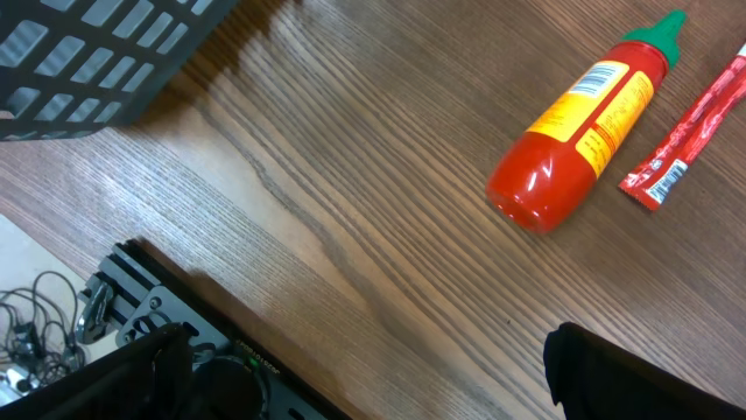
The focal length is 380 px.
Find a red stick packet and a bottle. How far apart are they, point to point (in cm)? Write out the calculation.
Red stick packet: pixel (648, 182), depth ~ 28.9 cm
Bottle: pixel (550, 168), depth ~ 25.0 cm
Offset in the image plane ~ 9.5 cm
Depth offset = 28.9 - 25.0 = 3.9 cm
Distance = sqrt(offset in the image plane**2 + depth offset**2) = sqrt(9.5**2 + 3.9**2) = 10.3 cm
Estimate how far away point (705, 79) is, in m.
0.291
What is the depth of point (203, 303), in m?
0.325
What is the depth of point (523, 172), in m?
0.257
